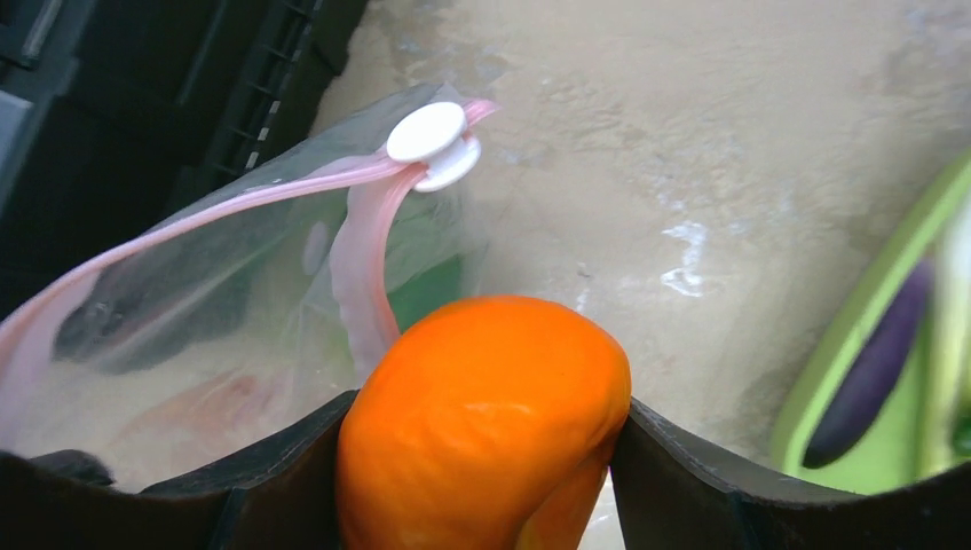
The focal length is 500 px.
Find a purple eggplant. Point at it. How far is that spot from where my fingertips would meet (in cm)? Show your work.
Where the fingertips would meet: at (486, 404), depth ≈ 14.6 cm
Purple eggplant: at (871, 378), depth ≈ 33.4 cm
Forward = object depth − fingertip depth = 33.4 − 14.6 = 18.8 cm
Right of the fingertips ≈ 25.9 cm
Down from the fingertips ≈ 3.0 cm
Total distance = √(forward² + right² + down²) = √(18.8² + 25.9² + 3.0²) = 32.1 cm
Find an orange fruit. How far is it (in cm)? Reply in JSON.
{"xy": [487, 415], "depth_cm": 9.2}
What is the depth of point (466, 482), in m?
0.090
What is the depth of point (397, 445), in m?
0.094
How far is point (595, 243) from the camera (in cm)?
40.1
